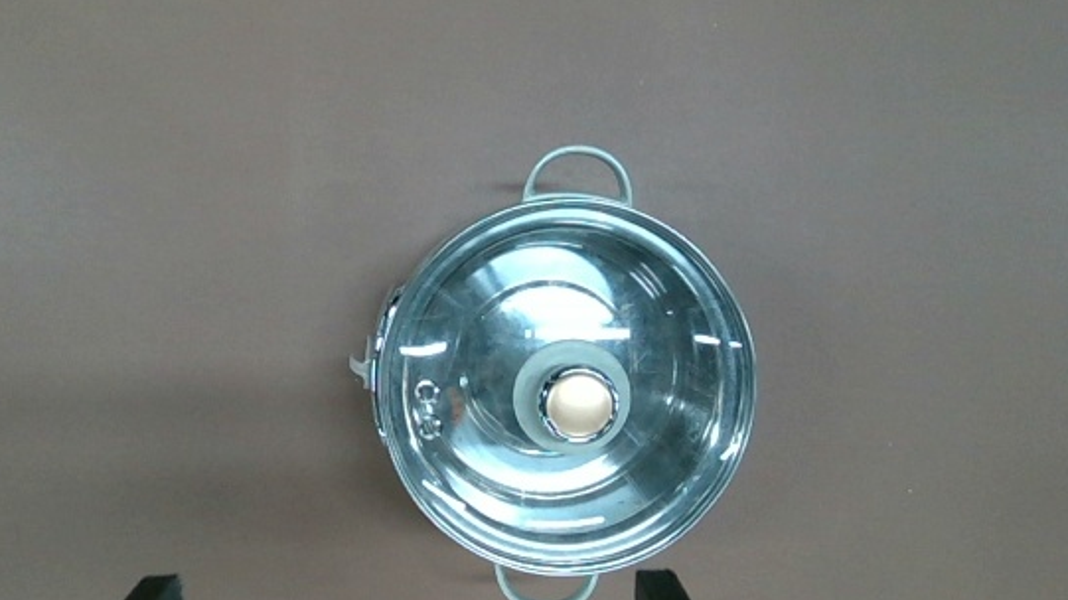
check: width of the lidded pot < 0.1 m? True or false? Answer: false
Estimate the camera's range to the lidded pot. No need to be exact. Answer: In this image, the depth of the lidded pot is roughly 0.43 m.
